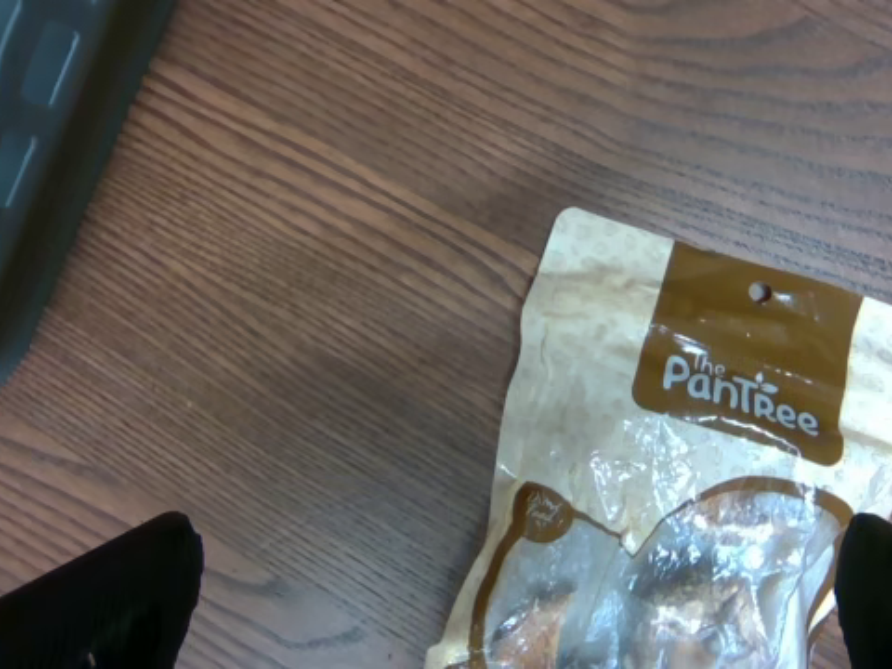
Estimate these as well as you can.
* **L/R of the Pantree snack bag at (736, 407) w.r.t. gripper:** Right.
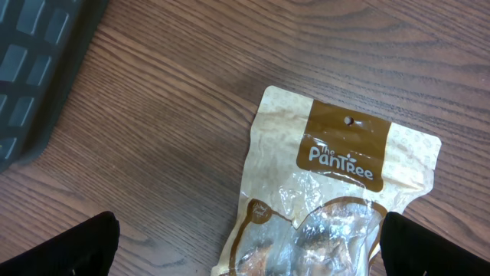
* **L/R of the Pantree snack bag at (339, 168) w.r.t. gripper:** Right.
